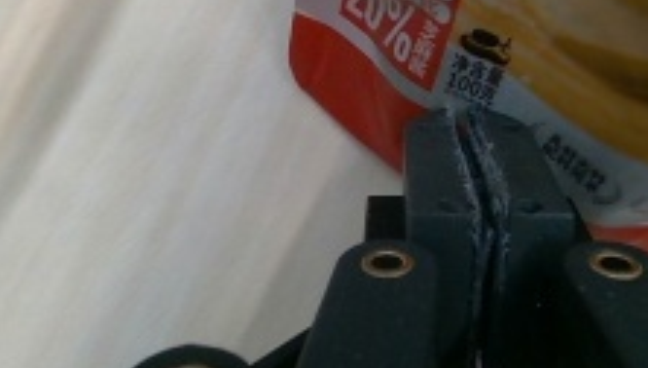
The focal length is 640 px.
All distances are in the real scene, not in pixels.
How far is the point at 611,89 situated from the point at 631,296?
1.15 inches

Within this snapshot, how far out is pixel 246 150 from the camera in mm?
135

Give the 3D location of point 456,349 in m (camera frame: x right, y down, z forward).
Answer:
(0.016, 0.020, 0.077)

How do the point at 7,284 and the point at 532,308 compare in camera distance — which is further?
the point at 7,284

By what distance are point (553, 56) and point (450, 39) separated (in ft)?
0.051

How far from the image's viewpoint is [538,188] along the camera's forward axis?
0.236 ft

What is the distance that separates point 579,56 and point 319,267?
6.9 centimetres

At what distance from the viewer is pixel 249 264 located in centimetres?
13.0

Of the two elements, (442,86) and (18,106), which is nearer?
(442,86)

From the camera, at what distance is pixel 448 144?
0.281 ft

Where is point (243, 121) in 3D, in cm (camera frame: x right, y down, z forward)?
(-1.6, -1.3, 13.6)

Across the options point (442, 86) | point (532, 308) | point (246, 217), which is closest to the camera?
point (532, 308)

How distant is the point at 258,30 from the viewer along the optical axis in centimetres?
14.0

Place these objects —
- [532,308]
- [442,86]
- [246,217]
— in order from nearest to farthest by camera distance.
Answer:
[532,308], [442,86], [246,217]

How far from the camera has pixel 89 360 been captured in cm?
12.9

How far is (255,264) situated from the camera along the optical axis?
0.130 meters

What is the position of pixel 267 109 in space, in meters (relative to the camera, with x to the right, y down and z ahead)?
(-0.012, -0.016, 0.136)

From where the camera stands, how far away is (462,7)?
0.084 meters

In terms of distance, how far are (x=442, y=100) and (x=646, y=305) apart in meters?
0.047

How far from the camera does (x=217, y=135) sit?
136mm

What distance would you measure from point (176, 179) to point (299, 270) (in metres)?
0.031

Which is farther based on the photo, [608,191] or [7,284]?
[7,284]
